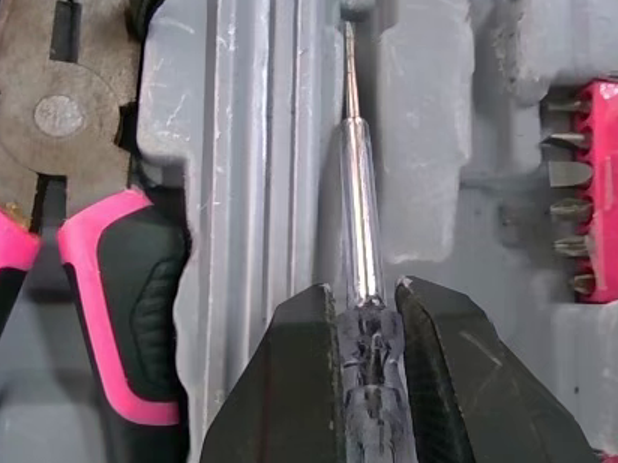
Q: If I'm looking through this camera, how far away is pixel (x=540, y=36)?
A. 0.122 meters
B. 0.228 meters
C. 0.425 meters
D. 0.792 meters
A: A
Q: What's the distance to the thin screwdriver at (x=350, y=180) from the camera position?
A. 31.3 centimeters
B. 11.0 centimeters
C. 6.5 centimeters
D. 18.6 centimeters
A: B
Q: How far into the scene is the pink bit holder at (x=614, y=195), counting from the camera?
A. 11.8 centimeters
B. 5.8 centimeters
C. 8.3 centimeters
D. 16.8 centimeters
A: A
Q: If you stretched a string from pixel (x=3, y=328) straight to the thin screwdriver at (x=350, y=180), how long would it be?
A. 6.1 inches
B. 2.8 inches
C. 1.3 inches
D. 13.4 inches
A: B
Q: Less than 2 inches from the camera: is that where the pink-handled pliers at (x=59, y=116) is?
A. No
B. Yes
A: A
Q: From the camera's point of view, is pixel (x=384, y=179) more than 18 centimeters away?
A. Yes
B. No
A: B
